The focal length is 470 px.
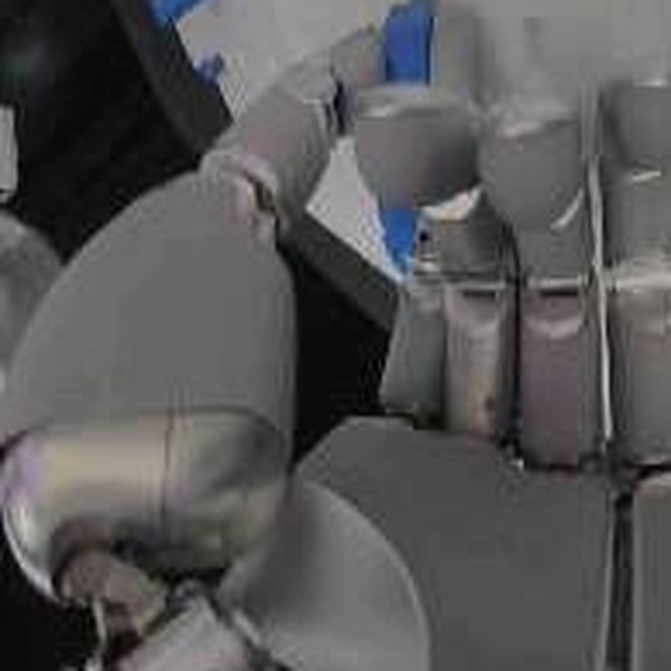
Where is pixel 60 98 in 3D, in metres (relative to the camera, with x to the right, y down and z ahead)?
(-0.833, -0.508, 1.193)

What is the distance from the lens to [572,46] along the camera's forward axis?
0.330 feet

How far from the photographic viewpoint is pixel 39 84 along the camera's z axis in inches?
44.28

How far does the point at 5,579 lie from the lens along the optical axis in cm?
82.4

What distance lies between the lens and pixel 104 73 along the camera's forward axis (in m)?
1.25

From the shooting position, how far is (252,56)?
0.806 feet

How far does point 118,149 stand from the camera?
4.578 feet

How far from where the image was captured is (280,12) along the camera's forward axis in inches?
8.23

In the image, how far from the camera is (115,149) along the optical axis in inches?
54.77

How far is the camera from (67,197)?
1357 millimetres

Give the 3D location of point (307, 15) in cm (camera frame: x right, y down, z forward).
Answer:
(-1.4, -11.5, 19.3)
